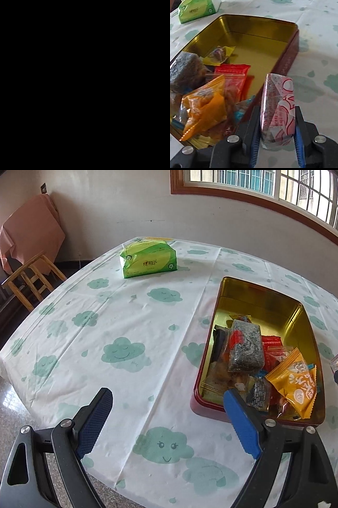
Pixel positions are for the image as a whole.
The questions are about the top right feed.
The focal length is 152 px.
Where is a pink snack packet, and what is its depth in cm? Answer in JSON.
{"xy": [278, 107], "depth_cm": 10.0}
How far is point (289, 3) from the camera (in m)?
0.40
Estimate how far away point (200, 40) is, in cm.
26.7
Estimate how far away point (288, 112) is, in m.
0.10
